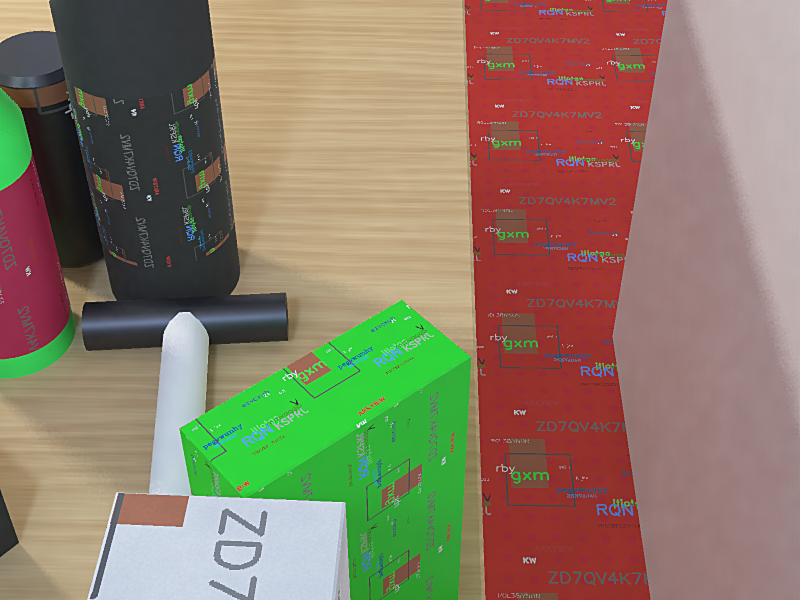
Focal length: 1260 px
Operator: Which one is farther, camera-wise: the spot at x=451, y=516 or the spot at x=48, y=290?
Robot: the spot at x=48, y=290
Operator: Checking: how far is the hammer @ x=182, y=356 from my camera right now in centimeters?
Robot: 66.1 cm
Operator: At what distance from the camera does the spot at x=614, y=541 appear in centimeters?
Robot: 140.9 cm
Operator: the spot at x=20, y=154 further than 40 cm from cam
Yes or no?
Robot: yes
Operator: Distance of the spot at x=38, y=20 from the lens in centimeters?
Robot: 94.9 cm
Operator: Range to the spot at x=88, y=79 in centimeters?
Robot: 61.1 cm
